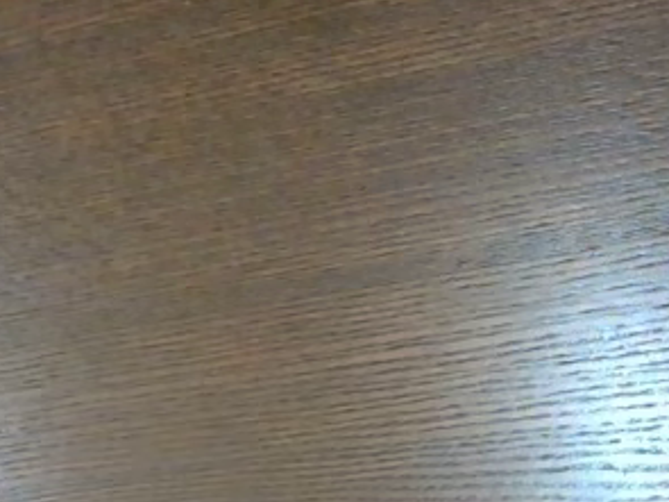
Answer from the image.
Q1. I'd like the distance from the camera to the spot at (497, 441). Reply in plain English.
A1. From the lens, the spot at (497, 441) is about 19.4 cm away.

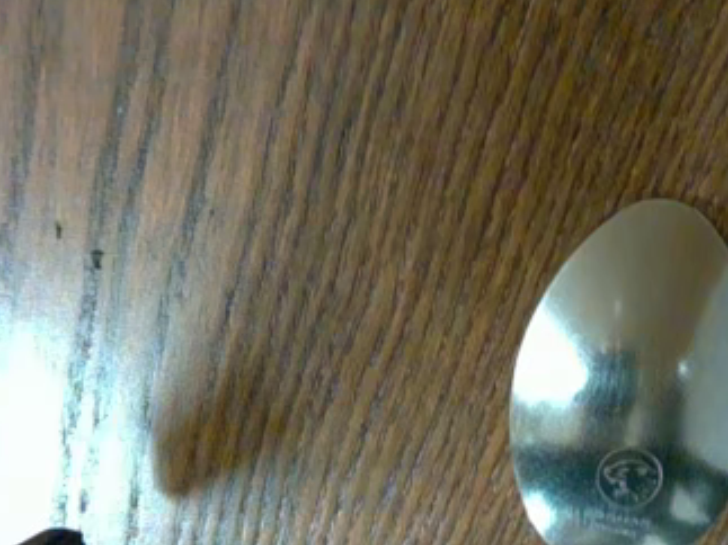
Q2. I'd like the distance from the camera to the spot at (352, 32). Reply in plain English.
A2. From the lens, the spot at (352, 32) is about 8.1 cm away.

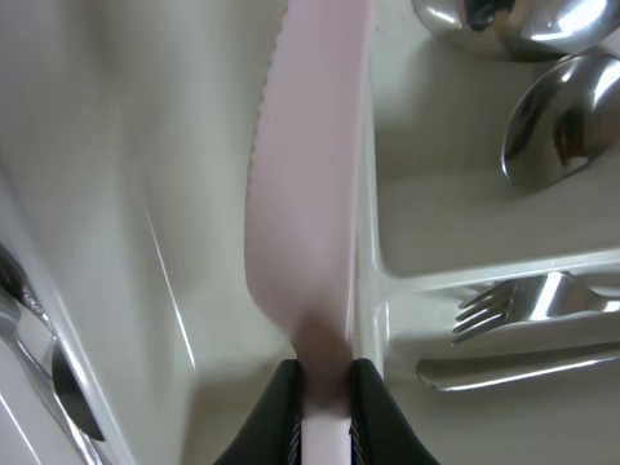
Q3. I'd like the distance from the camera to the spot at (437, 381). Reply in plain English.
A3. From the lens, the spot at (437, 381) is about 18.1 cm away.

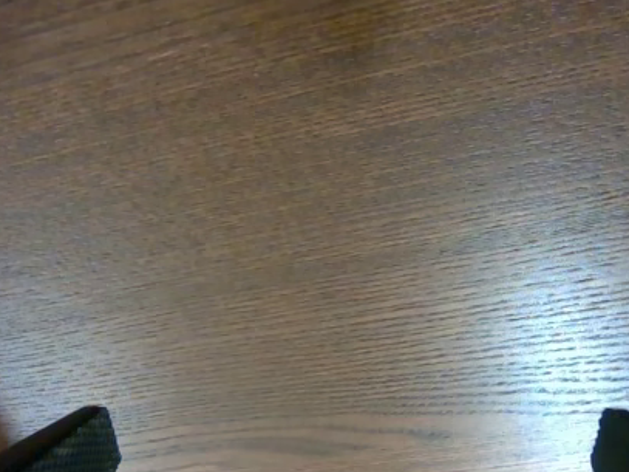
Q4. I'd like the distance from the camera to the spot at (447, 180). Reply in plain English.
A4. From the lens, the spot at (447, 180) is about 15.7 cm away.

